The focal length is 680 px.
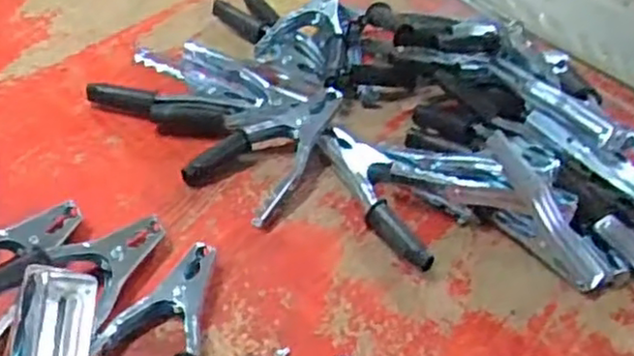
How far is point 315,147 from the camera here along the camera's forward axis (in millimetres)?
581

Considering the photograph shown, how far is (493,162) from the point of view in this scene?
0.531m

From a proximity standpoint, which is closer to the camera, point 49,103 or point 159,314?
point 159,314

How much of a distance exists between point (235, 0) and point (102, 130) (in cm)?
23.2

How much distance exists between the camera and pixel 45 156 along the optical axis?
528 mm

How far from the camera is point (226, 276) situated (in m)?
0.484

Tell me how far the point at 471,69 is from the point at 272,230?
0.247 m

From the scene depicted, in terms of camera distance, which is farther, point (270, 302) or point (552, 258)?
point (552, 258)

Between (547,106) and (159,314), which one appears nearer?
(159,314)

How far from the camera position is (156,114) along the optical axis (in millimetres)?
561

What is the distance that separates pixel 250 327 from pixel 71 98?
27.0 cm

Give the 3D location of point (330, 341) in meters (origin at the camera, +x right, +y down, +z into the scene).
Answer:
(0.009, 0.114, 0.471)

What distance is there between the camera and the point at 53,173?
1.704 ft

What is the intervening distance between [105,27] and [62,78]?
8.6cm

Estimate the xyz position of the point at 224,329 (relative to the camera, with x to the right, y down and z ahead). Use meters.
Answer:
(-0.065, 0.105, 0.462)

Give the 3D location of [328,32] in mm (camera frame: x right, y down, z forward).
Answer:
(9, -138, 662)

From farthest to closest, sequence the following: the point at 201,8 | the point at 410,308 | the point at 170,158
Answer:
the point at 201,8 → the point at 170,158 → the point at 410,308

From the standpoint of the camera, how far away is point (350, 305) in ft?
1.625

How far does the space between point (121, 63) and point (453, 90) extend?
30.2 cm

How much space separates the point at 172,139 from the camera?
57.6 cm

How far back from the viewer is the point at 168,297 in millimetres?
445

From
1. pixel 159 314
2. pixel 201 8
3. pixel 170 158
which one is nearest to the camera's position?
pixel 159 314
